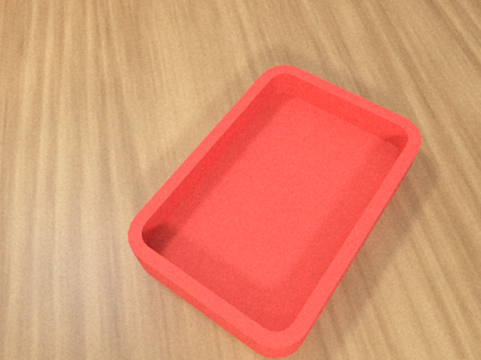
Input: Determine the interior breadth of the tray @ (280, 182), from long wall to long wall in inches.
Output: About 3.5in
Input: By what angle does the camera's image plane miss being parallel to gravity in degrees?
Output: About 59°
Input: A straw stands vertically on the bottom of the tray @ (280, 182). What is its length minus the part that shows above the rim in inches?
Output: About 0.7in
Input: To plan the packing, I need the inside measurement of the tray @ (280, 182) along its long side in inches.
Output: About 5.4in
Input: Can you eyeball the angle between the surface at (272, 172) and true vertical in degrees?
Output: About 90°
